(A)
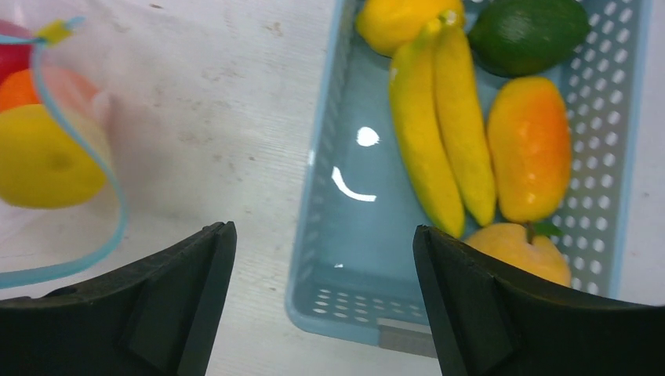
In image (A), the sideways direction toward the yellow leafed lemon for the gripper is left.
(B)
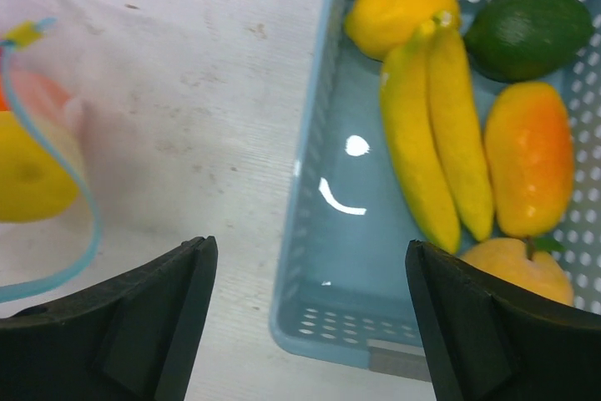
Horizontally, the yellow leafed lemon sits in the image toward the left.
